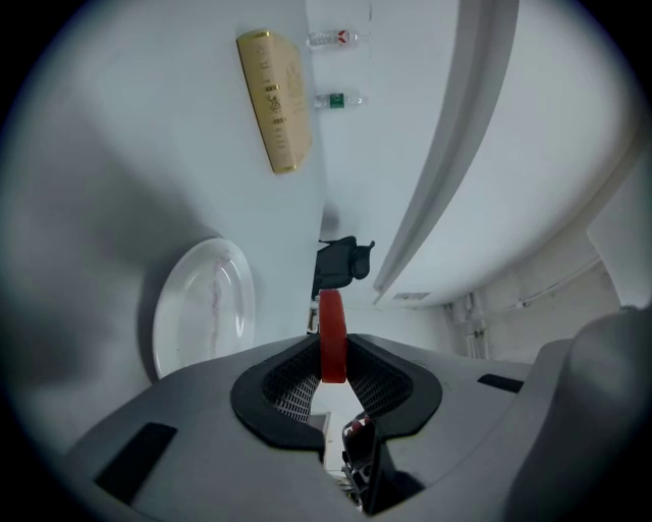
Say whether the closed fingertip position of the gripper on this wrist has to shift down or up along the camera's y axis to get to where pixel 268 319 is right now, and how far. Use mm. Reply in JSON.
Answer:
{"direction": "down", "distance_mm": 47}

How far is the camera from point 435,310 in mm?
2663

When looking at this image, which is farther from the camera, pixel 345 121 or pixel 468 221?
pixel 468 221

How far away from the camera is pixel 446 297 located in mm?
2233

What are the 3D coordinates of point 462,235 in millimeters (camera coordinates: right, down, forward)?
(993, -193, 935)

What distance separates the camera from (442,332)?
242.0 centimetres

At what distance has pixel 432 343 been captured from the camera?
2.365 meters

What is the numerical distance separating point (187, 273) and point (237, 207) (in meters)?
0.102

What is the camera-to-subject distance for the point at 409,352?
0.067 meters

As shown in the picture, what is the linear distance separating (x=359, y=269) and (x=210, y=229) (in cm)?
106.1

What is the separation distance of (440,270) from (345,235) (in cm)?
110.0

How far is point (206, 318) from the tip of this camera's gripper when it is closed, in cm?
11.7

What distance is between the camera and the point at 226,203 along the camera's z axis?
0.473 ft

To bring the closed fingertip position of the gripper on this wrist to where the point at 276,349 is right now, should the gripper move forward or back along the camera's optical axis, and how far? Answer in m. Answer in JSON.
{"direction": "back", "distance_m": 0.036}

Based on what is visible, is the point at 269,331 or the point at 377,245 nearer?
the point at 269,331

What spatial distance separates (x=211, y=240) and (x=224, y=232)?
0.117 ft

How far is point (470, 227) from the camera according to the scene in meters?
0.858

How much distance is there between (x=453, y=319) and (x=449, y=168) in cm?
292.9

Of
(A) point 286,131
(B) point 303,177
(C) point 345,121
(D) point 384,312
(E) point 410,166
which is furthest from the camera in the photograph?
(D) point 384,312

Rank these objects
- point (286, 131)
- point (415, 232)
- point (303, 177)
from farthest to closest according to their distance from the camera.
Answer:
point (415, 232), point (303, 177), point (286, 131)

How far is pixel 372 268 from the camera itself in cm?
183.3

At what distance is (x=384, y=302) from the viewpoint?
2.533m

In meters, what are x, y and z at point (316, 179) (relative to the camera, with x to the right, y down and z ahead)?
(-0.051, -0.326, 0.579)

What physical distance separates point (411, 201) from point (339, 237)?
65.1 cm

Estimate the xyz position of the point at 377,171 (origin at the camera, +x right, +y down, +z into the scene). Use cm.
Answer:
(27.4, -50.4, 78.1)

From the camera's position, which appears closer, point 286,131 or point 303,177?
point 286,131

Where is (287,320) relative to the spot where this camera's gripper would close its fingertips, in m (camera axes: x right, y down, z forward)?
(-0.101, 0.083, 0.221)
